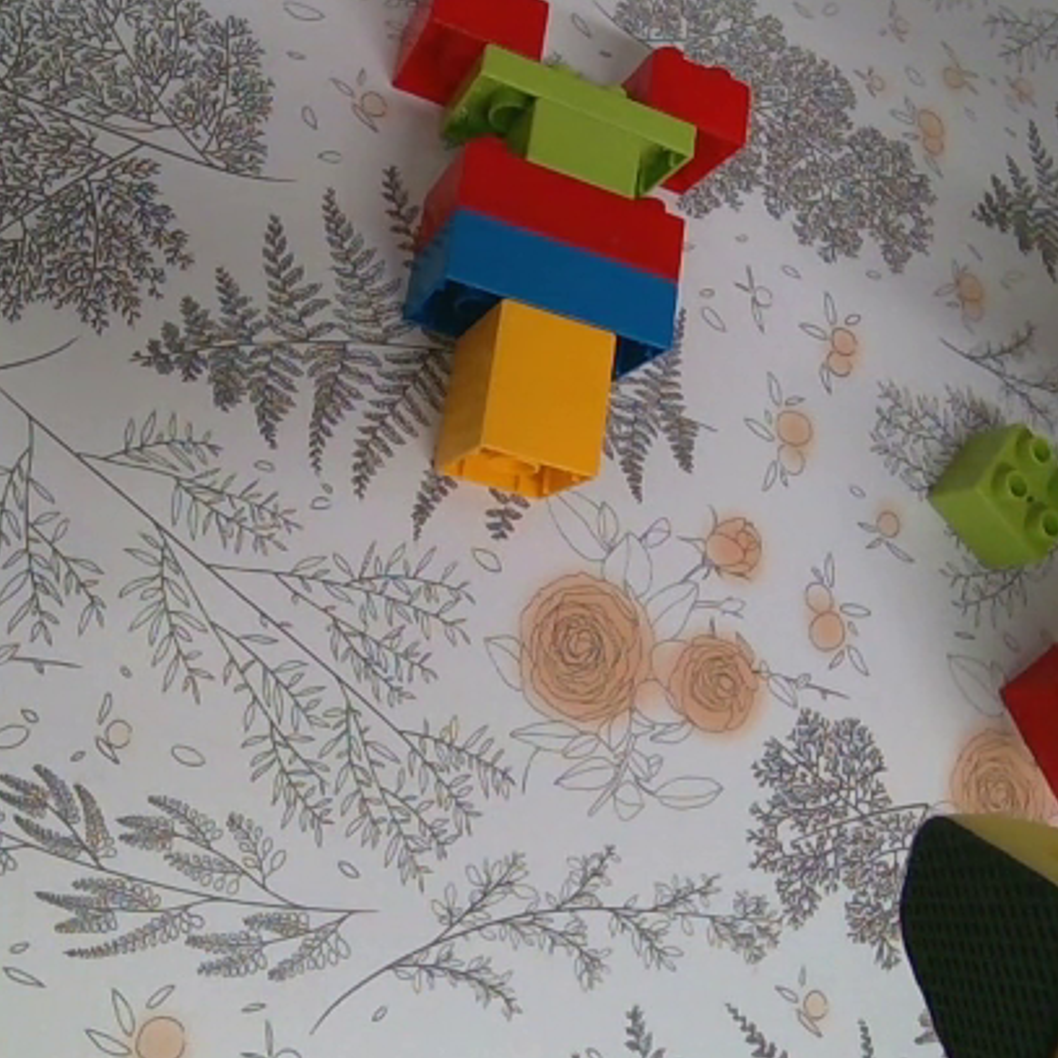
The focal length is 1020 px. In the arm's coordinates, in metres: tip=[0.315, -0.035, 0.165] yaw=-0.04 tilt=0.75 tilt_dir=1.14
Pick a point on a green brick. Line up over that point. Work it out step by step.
Green brick: pixel (1002, 495)
Where the gripper would land: (190, 790)
Error right in the image ≈ 0.232 m
Error up in the image ≈ 0.079 m
Image right, in the arm's axes = (cos(yaw), sin(yaw)) = (cos(-0.04), sin(-0.04)) = (0.999, -0.040)
Image up, in the arm's axes = (-sin(yaw), cos(yaw)) = (0.040, 0.999)
Move = error right * image right + error up * image up = 0.232 * (0.999, -0.040) + 0.079 * (0.040, 0.999) = (0.235, 0.070) m
New position = tip + move = (0.315, -0.035) + (0.235, 0.070) = (0.550, 0.035) m
Length of the move = sqrt(0.235^2 + 0.070^2) = 0.245 m
Lined up already (within 0.02 m)? 0.245 >= 0.02, so no
